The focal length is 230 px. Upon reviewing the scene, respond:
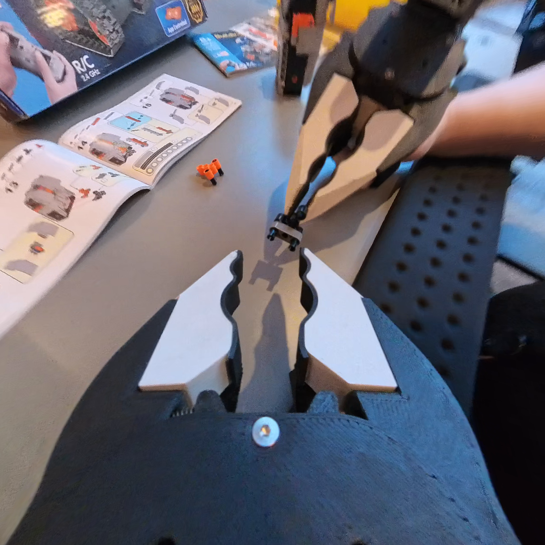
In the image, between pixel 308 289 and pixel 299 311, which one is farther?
pixel 299 311

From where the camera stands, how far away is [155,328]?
0.265 ft

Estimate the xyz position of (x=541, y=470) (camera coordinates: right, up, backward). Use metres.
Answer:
(0.187, -0.138, -0.159)

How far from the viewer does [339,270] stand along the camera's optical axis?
0.208 meters

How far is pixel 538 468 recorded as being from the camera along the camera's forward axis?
0.527 feet

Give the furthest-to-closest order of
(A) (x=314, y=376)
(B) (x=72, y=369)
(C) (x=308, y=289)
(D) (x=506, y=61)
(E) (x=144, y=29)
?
(D) (x=506, y=61) → (E) (x=144, y=29) → (B) (x=72, y=369) → (C) (x=308, y=289) → (A) (x=314, y=376)

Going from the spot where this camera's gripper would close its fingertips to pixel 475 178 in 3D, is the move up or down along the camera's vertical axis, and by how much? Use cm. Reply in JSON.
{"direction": "up", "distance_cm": 8.6}

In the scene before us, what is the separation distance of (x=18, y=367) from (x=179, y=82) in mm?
368

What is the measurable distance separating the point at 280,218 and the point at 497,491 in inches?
10.38

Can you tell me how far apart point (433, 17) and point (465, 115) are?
0.111m

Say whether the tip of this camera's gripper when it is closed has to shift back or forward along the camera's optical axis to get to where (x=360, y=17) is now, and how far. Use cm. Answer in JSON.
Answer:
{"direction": "forward", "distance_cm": 26.3}

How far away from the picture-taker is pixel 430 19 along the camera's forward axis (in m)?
0.150

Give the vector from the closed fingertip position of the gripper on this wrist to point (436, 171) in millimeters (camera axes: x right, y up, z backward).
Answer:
(179, 95, -95)

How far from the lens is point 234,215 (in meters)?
0.227

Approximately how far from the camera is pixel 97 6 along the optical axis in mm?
255

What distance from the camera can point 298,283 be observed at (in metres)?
0.199

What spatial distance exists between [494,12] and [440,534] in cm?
99.2

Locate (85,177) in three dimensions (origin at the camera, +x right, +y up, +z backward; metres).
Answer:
(-0.174, 0.088, -0.213)

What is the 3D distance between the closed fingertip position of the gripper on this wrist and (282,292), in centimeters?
5.3

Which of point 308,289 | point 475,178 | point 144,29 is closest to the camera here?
point 308,289

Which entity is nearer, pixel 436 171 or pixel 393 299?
pixel 393 299

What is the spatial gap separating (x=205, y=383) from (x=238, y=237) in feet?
0.537

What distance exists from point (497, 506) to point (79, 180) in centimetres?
30.6

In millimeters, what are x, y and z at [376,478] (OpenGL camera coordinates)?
(20, -39, -43)

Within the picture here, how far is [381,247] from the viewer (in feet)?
0.671

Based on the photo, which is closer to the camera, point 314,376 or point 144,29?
point 314,376

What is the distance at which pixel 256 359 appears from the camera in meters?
0.169
